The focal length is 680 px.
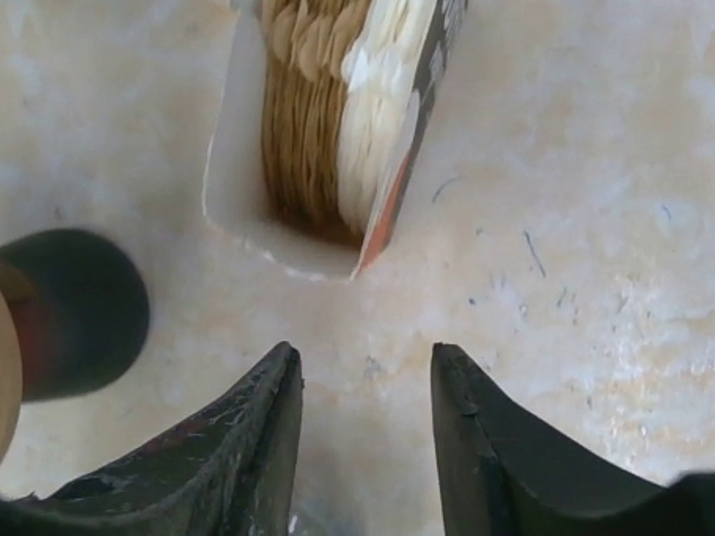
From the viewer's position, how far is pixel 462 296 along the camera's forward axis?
1.126 ft

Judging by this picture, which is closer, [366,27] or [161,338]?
[366,27]

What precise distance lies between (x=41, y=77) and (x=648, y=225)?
32.5cm

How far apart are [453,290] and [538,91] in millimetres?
106

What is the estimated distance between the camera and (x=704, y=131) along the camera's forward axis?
317 millimetres

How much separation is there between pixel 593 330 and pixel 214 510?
0.293 meters

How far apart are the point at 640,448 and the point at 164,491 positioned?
317 millimetres

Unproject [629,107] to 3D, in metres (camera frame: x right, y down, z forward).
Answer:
(0.132, -0.078, 0.322)

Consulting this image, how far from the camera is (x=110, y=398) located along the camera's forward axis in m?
0.381

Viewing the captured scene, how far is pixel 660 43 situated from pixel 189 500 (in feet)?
1.062

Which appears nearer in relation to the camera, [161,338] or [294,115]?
[294,115]

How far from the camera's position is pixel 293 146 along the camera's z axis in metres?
0.263

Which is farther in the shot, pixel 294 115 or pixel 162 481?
pixel 294 115

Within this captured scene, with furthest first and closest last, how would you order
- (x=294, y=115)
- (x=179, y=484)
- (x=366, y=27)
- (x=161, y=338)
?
(x=161, y=338)
(x=294, y=115)
(x=366, y=27)
(x=179, y=484)

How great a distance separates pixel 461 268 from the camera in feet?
1.122

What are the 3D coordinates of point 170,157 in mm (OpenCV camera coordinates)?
(-98, -58, 362)

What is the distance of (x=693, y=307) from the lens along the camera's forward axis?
0.325 metres

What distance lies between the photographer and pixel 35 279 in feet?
1.004

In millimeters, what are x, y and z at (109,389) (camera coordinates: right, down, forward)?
(-136, 67, 380)

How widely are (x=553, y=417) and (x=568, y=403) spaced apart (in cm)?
1.0

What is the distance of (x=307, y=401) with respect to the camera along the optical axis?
0.362 m

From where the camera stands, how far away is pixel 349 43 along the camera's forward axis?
8.95 inches

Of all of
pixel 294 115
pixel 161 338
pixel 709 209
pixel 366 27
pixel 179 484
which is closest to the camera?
pixel 179 484
